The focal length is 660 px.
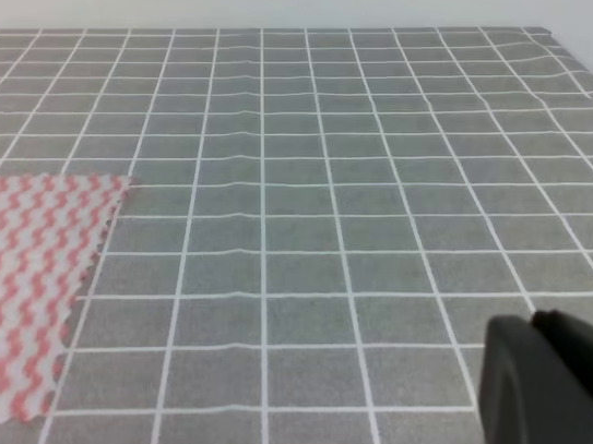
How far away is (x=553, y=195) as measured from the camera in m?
0.455

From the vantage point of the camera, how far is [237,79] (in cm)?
60.7

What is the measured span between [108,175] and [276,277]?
161 mm

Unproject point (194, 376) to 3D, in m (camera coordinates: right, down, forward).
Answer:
(-0.048, 0.073, 0.311)

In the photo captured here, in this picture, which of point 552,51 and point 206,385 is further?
point 552,51

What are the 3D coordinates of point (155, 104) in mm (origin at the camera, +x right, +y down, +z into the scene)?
(-119, -100, 558)

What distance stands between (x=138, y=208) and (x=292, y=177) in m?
0.109

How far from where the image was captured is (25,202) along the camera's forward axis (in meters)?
0.429

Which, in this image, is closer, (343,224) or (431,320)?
(431,320)

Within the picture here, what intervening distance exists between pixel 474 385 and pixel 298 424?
0.085 metres

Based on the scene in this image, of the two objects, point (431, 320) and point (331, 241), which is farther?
point (331, 241)

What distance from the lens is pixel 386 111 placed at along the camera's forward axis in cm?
55.7

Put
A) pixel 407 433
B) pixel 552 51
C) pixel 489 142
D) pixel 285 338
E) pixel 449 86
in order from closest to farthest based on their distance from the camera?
pixel 407 433 → pixel 285 338 → pixel 489 142 → pixel 449 86 → pixel 552 51

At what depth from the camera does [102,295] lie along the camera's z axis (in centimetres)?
35.8

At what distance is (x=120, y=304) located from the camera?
352mm

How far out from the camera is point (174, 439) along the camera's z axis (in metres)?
0.282

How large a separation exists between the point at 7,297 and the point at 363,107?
0.327m

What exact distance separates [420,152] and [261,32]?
28.9cm

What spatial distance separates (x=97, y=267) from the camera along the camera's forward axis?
0.378 metres

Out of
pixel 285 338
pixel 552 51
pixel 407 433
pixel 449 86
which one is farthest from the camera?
pixel 552 51

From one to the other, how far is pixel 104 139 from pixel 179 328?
0.224 m

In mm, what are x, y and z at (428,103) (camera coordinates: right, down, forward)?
(112, -102, 574)

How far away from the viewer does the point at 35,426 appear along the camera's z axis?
28.6cm
